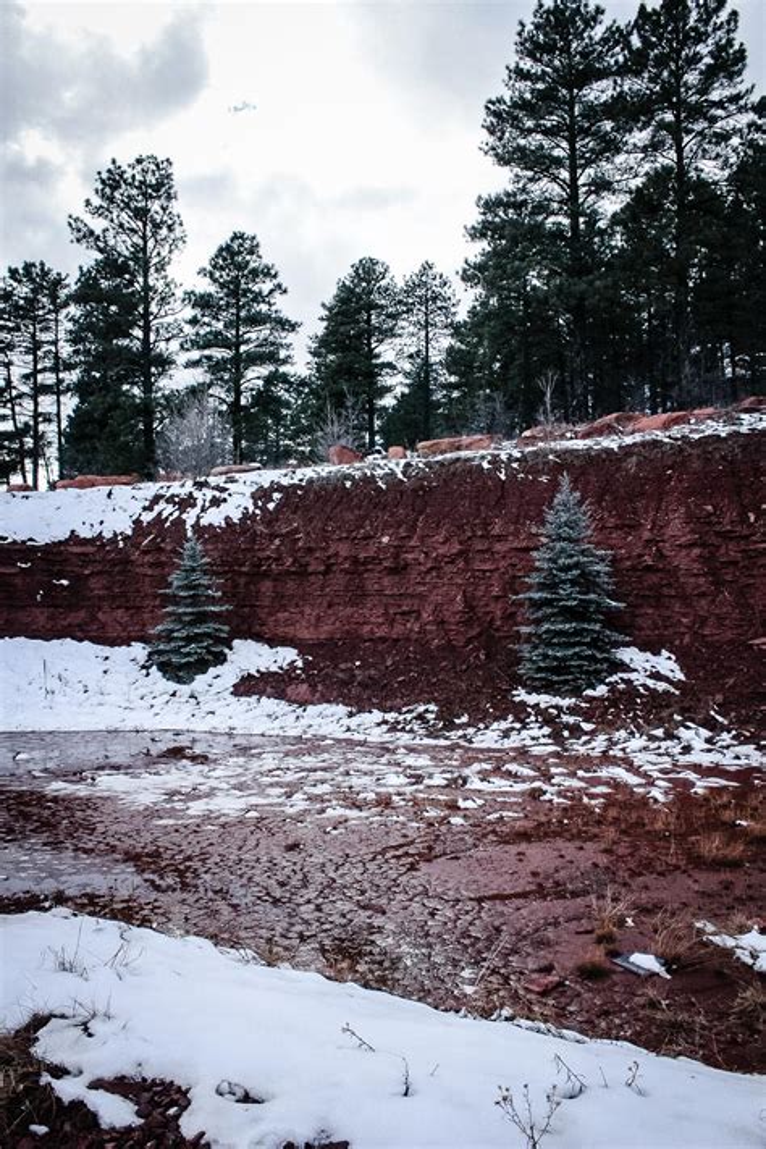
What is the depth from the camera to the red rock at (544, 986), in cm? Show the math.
Edges: (524, 984), (563, 984)
True size parallel to the image plane ≈ 26.5 cm
Apparent size = 563 - 524 = 39 px
Focal length ≈ 640 px
Distance = focal length · true size / apparent size = 640 · 26.5 / 39 = 434.9 cm
